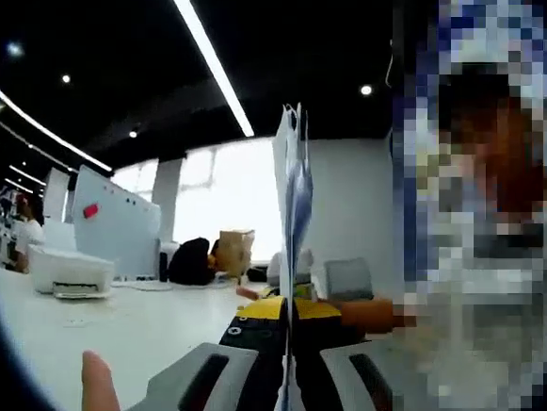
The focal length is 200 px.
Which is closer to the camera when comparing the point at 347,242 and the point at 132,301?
the point at 132,301

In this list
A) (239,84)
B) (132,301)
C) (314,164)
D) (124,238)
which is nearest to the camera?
(132,301)

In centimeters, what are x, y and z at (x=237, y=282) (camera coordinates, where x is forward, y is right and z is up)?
(148.0, -28.8, -60.7)

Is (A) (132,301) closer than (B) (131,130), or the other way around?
(A) (132,301)

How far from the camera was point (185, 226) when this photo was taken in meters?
2.823

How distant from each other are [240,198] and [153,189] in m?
1.757

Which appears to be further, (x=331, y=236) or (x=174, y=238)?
(x=174, y=238)

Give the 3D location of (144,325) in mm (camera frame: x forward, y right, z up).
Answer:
(391, -366, -332)

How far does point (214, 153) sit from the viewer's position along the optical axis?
3.138 metres

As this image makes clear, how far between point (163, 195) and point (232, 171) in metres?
1.326

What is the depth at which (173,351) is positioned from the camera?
0.295 metres

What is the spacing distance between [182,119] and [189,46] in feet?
3.987

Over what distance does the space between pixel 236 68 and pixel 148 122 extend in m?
1.649

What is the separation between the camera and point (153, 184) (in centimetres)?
317.7

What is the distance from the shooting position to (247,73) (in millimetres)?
1899

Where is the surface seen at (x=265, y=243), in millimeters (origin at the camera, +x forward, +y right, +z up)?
(2532, -110, -490)

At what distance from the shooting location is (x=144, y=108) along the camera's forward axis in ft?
7.030

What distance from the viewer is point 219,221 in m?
2.740

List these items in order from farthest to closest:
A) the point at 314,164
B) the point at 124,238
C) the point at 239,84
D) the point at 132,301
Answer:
the point at 314,164 → the point at 239,84 → the point at 124,238 → the point at 132,301

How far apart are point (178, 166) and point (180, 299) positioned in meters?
2.924

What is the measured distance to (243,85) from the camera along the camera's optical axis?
6.748 feet

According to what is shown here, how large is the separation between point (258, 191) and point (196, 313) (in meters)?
2.220

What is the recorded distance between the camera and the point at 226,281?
1484mm
